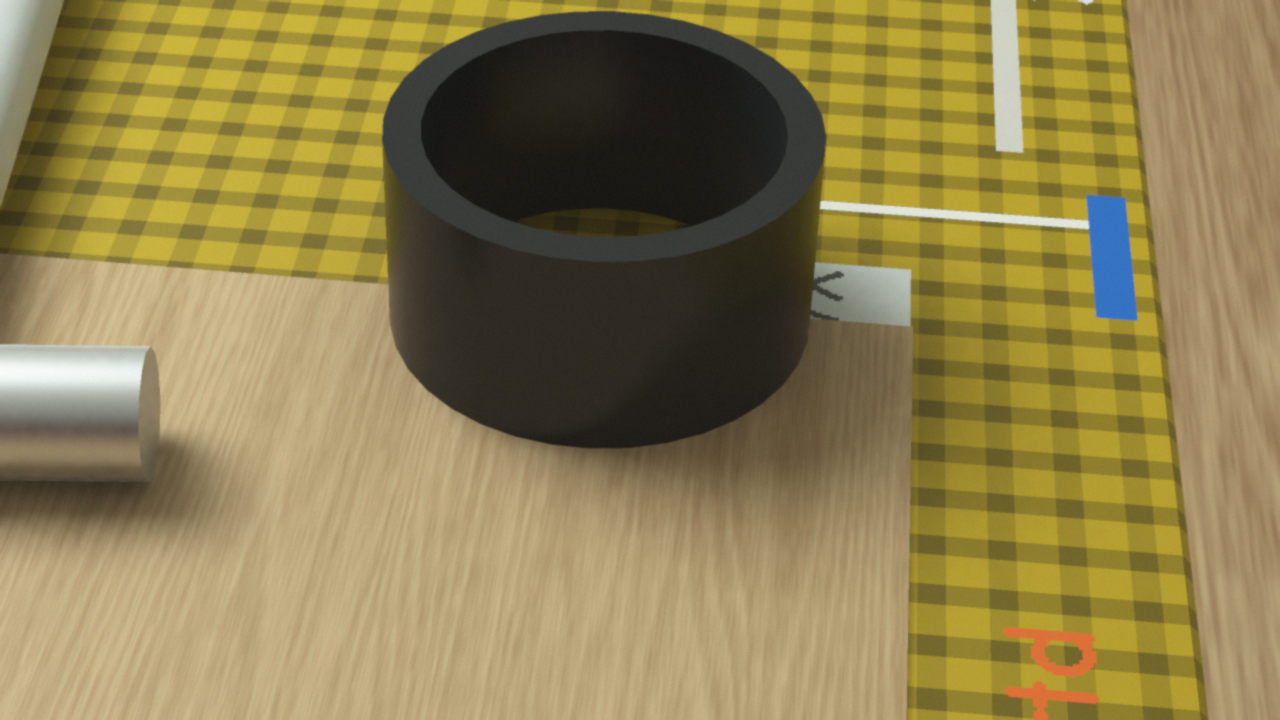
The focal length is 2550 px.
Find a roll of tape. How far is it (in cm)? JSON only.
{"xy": [601, 301], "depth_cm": 49.8}
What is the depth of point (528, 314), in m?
0.503
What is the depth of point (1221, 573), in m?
1.640
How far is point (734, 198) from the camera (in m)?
0.568
